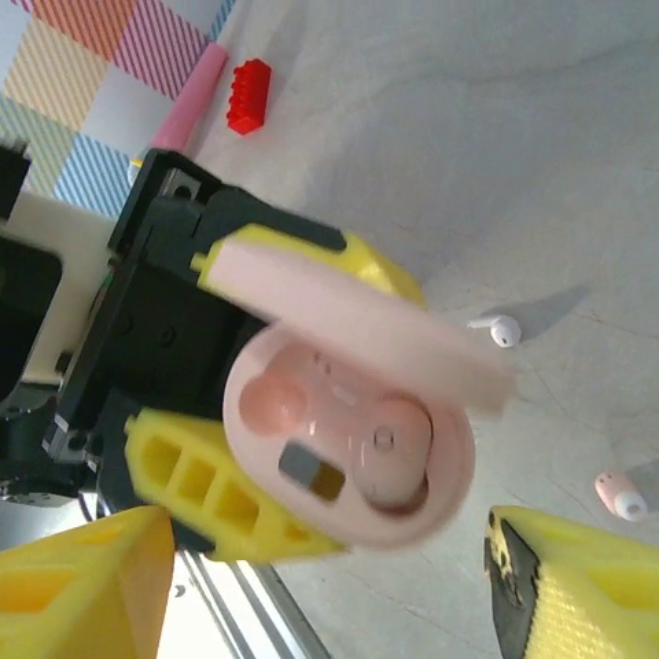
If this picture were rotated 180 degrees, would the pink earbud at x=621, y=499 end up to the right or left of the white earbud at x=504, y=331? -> left
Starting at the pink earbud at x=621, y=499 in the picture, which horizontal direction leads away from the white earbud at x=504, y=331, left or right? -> right
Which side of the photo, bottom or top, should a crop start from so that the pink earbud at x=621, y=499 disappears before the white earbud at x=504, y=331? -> bottom
